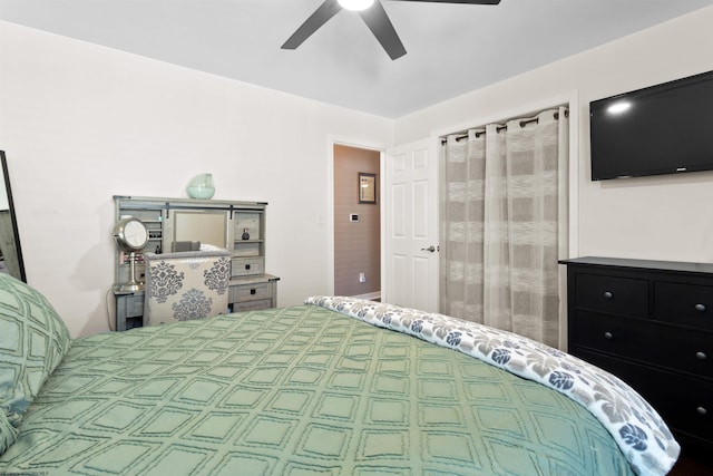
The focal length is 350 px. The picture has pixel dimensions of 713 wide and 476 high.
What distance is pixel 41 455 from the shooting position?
0.69m

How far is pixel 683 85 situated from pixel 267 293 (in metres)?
3.20

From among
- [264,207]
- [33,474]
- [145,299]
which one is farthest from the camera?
[264,207]

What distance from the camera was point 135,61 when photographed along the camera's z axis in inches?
106

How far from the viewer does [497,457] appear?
2.29 ft

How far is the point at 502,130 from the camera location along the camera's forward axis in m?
3.23

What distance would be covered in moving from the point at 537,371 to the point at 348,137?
10.8ft

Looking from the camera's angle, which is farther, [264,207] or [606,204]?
[264,207]

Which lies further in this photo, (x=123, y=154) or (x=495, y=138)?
(x=495, y=138)

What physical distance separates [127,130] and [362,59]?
1924mm

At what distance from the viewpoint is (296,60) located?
2783 mm

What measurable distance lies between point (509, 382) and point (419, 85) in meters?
2.92

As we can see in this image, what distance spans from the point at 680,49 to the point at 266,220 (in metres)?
3.32

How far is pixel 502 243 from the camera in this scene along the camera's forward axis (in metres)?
3.19

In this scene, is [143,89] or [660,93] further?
[143,89]

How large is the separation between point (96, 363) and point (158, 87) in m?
2.45

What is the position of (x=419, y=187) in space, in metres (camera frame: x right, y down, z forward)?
(0.70, -0.56, 3.86)

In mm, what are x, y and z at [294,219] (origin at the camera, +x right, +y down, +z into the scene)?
(-634, -194, 3541)

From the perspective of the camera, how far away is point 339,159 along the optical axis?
5.07 m

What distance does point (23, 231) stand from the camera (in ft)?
7.63

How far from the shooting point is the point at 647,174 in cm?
224

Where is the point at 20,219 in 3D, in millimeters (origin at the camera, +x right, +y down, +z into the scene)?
(-2253, -127, 2316)

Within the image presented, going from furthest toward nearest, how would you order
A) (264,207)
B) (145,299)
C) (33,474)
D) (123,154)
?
(264,207)
(123,154)
(145,299)
(33,474)
